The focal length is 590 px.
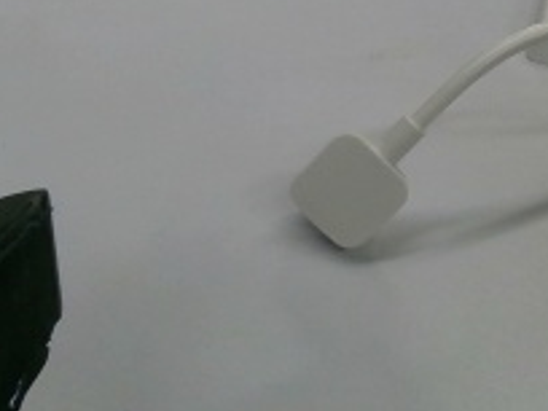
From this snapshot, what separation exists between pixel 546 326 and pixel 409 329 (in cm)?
5.2

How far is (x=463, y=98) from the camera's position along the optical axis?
333 millimetres

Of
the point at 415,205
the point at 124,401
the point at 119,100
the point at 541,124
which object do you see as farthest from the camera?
the point at 541,124

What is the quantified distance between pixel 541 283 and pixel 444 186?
0.199 feet

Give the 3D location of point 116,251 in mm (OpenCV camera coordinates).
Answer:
(-61, 18, 225)

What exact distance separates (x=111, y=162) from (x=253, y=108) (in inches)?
3.22

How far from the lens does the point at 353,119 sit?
306mm

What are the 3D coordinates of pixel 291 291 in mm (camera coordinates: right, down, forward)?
(6, 32, 219)

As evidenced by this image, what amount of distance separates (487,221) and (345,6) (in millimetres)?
214

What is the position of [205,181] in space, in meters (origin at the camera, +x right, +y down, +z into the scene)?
(-0.031, -0.011, 0.259)

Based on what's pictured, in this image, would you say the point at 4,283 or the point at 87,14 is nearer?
the point at 4,283

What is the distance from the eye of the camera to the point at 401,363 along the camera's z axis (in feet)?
0.661

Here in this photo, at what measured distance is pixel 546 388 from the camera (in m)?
0.200

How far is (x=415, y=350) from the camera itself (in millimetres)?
206

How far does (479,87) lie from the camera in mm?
343

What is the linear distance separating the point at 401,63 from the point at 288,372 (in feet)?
0.745

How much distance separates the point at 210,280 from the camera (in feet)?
0.718

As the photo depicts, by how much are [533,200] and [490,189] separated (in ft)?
0.064

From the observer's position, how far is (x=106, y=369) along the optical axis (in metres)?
0.189

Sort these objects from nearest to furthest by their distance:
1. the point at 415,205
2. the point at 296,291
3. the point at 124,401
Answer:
the point at 124,401 < the point at 296,291 < the point at 415,205

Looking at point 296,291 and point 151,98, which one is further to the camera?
point 151,98

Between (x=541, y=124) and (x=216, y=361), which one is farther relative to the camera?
(x=541, y=124)

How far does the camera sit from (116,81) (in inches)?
12.17
